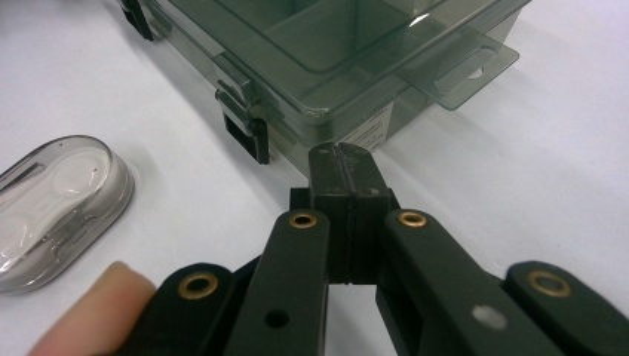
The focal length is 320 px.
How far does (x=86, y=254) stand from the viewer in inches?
4.85

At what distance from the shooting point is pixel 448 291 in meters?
0.052

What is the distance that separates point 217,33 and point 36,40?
6.38 inches

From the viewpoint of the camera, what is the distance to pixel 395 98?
0.377ft

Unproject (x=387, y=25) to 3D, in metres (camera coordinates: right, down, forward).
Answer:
(0.026, -0.055, 0.115)

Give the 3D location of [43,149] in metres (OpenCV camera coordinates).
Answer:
(-0.109, -0.012, 0.128)

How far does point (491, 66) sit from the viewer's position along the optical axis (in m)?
0.118

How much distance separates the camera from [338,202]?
0.077m

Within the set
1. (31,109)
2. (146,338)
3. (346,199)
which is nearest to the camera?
(146,338)

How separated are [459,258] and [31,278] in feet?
0.447

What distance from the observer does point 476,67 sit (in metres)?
0.118

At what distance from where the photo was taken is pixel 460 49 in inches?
4.72

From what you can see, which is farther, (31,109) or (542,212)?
(31,109)

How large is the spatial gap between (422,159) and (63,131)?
17.1 cm

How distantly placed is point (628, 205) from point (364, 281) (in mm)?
117

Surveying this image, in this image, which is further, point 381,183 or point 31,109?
point 31,109

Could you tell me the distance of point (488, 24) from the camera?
12.7cm
